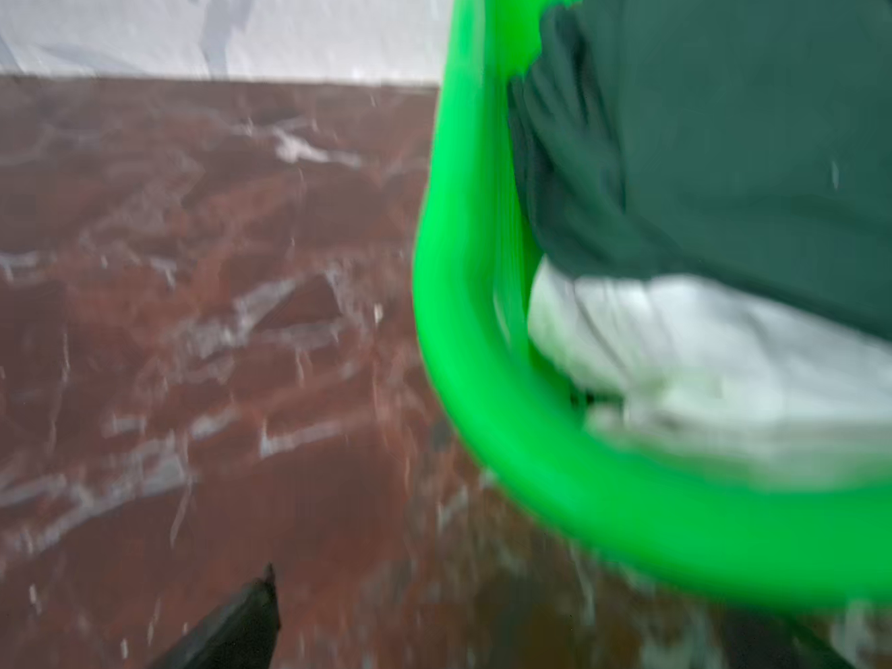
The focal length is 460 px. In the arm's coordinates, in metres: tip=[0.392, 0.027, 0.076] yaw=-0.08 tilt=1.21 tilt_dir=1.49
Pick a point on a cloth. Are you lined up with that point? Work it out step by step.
Cloth: at (741, 138)
Going straight down, the gripper lands at: (490, 660)
Offset right in the picture ≈ 0.082 m
Offset up in the picture ≈ 0.117 m
Picture right, in the arm's axes = (cos(yaw), sin(yaw)) = (cos(-0.08), sin(-0.08)) = (0.997, -0.080)
Picture up, in the arm's axes = (-sin(yaw), cos(yaw)) = (0.080, 0.997)
Move = offset right · picture right + offset up · picture up = 0.082 · (0.997, -0.080) + 0.117 · (0.080, 0.997) = (0.091, 0.110) m
New position = tip + move = (0.392, 0.027) + (0.091, 0.110) = (0.483, 0.137) m
Length of the move = √(0.091² + 0.110²) = 0.143 m
Lined up (within 0.02 m)? 0.143 ≥ 0.02, so no
